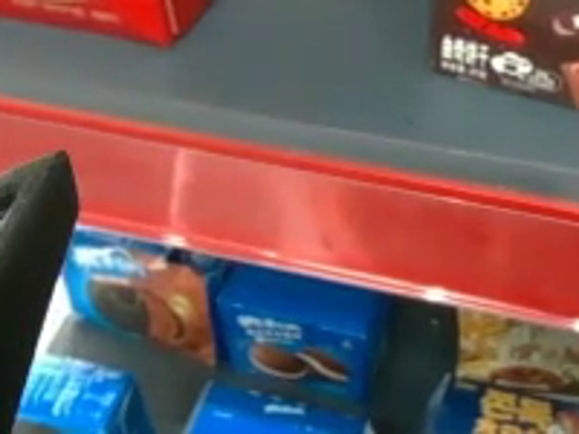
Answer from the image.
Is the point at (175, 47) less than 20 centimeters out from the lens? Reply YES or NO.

NO

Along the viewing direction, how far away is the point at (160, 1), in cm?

30.7 centimeters

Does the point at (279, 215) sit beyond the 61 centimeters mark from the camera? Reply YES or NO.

NO

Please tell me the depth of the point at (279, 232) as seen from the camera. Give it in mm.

302 millimeters

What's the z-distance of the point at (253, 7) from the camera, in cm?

32.8 centimeters

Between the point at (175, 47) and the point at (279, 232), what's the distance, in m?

0.071 meters

